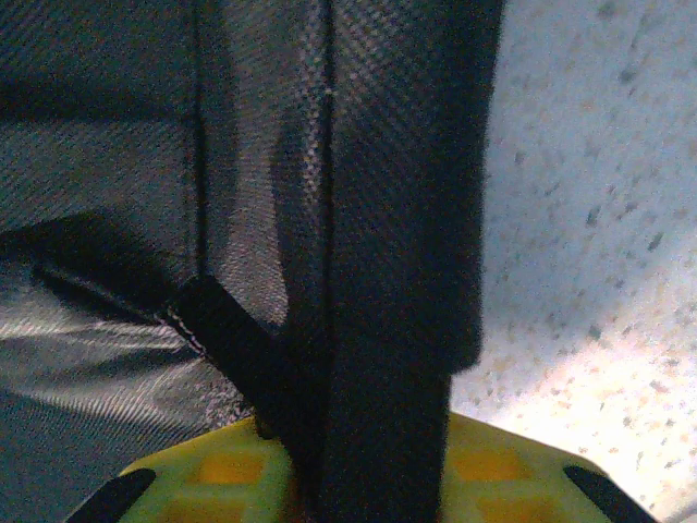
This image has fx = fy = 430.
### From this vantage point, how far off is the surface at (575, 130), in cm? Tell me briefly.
From where the picture was taken, the surface at (575, 130) is about 11.3 cm away.

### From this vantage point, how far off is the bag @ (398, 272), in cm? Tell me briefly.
From where the picture was taken, the bag @ (398, 272) is about 5.5 cm away.

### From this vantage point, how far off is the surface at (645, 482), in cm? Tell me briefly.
From where the picture was taken, the surface at (645, 482) is about 11.6 cm away.

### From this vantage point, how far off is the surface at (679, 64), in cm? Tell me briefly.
From where the picture was taken, the surface at (679, 64) is about 10.4 cm away.

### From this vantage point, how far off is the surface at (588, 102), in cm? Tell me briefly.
From where the picture was taken, the surface at (588, 102) is about 11.1 cm away.

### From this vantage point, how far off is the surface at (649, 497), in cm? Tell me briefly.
From where the picture was taken, the surface at (649, 497) is about 11.6 cm away.

